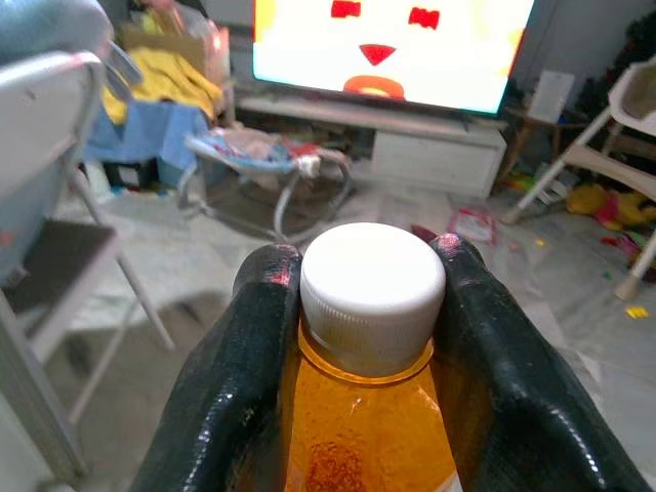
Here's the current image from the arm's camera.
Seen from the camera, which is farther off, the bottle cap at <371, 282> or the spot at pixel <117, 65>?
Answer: the spot at pixel <117, 65>
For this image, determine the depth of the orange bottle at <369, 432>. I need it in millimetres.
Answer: 83mm
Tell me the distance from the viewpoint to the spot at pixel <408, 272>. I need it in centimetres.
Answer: 7.5cm
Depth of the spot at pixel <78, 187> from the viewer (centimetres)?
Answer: 81.5cm
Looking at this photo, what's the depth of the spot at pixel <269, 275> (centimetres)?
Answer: 7.4cm
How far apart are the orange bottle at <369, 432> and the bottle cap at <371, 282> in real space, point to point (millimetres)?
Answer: 33mm
